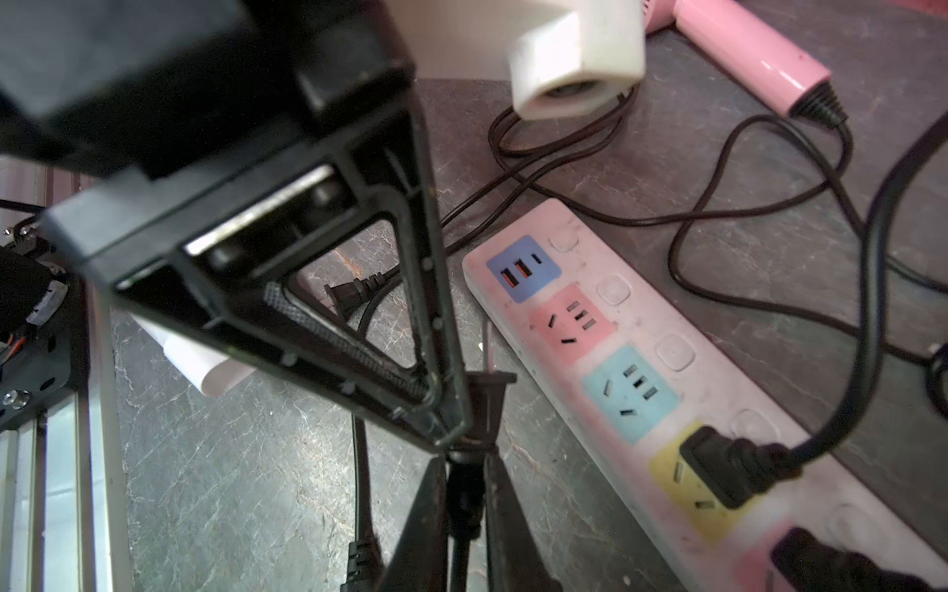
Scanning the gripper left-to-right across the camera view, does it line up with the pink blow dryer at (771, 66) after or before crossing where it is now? after
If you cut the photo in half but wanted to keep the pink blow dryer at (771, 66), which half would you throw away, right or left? left
